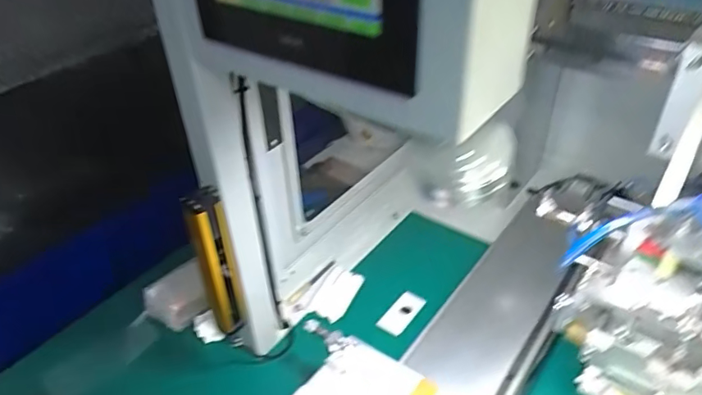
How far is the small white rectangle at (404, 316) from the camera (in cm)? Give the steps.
Endpoints: (417, 295), (385, 332)
Actual size ~ 7.5 cm
Size in pixels = sqrt((417 - 385)**2 + (332 - 295)**2) = 49 px
Focal length ~ 520 px
Distance = focal length * actual size / size in pixels = 520 * 7.5 / 49 = 79.6 cm
